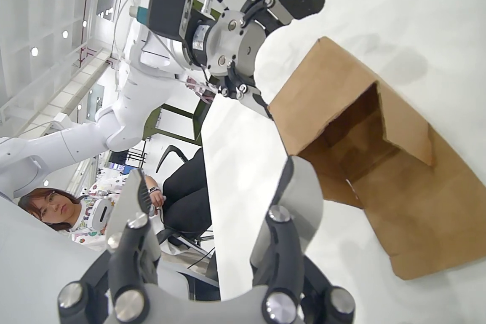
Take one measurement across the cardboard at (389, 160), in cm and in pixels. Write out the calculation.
Real span ≈ 8.9 cm
Endpoints: (343, 203), (429, 124)
Span in the image = √((429 - 343)² + (203 - 124)²) = 117 px
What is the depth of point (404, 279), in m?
0.140
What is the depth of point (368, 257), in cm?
16.9
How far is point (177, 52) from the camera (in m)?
0.276
